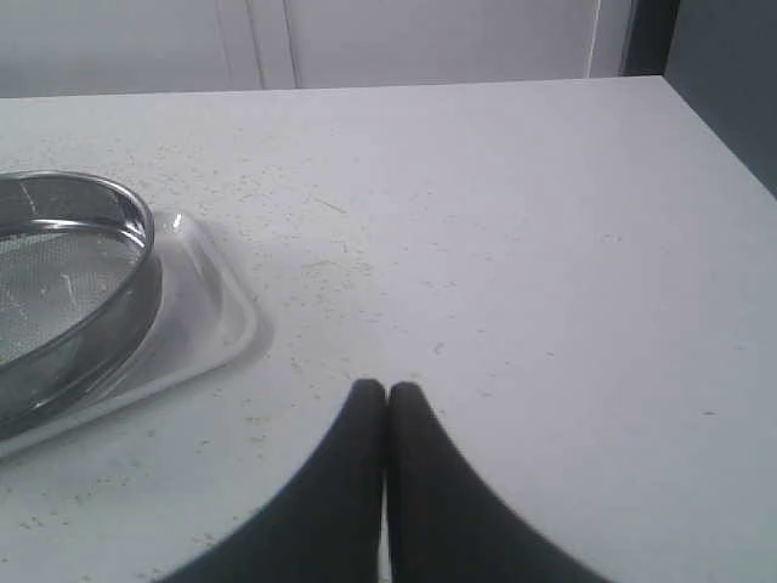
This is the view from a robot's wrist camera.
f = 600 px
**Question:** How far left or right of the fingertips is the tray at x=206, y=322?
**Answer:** Close to 110 millimetres left.

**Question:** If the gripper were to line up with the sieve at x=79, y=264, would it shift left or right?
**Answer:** Looks like left.

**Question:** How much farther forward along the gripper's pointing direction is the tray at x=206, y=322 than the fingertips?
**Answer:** Around 243 millimetres to go.

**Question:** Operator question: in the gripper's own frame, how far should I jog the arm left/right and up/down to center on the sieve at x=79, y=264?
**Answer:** It's 211 millimetres left and 73 millimetres down.

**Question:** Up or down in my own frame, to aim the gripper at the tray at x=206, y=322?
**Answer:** Move down.

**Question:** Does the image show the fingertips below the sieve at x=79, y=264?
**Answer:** Yes.

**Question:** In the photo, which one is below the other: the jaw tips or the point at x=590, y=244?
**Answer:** In the photo, the jaw tips are below the point at x=590, y=244.

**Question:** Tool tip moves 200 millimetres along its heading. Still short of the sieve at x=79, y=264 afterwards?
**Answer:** Yes.

